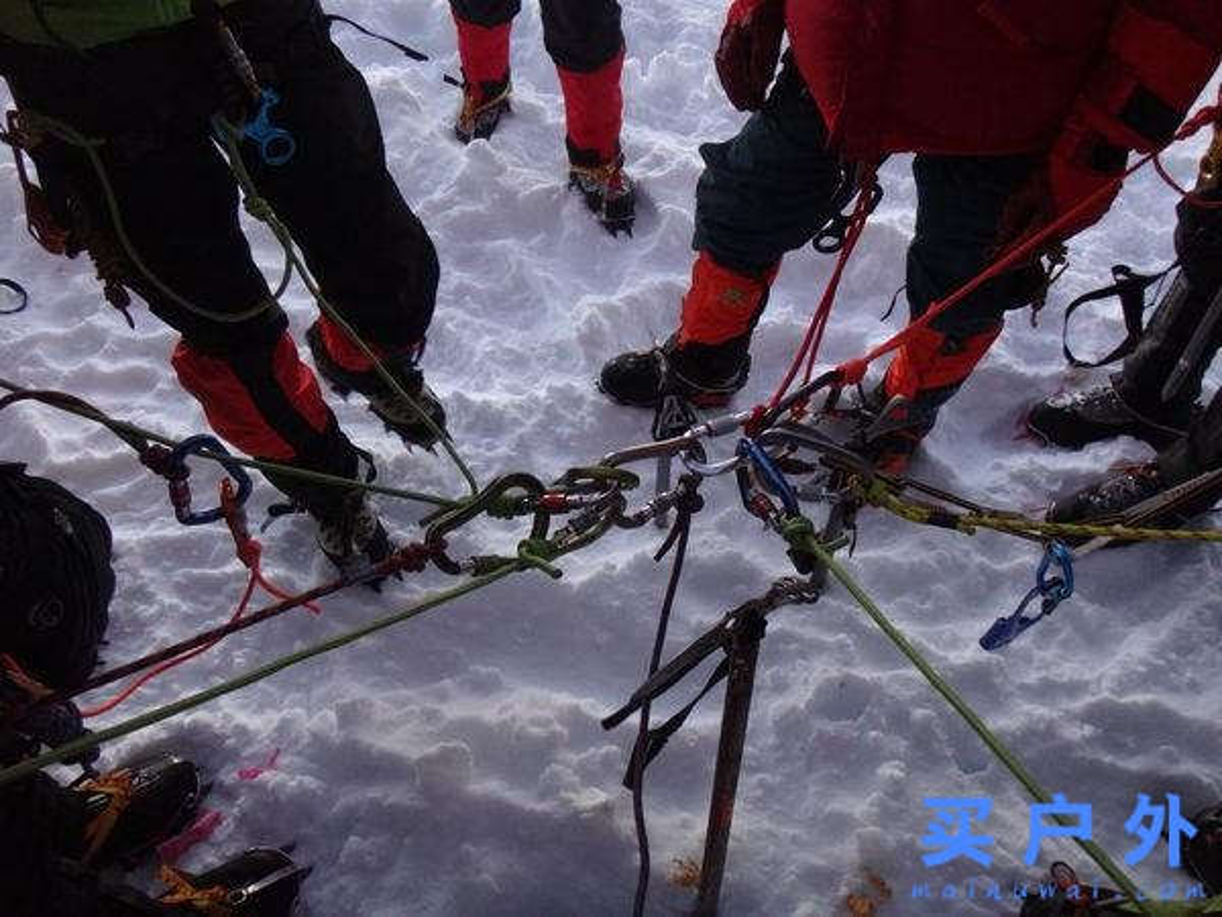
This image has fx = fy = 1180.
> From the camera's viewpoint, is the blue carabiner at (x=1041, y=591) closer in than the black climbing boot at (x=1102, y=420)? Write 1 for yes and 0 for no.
1
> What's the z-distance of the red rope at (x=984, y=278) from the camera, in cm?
I'd estimate 144.2cm.
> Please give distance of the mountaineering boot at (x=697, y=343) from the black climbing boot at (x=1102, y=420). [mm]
The distance is about 736mm.
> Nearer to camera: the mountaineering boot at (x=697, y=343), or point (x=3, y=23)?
Point (x=3, y=23), it seems.
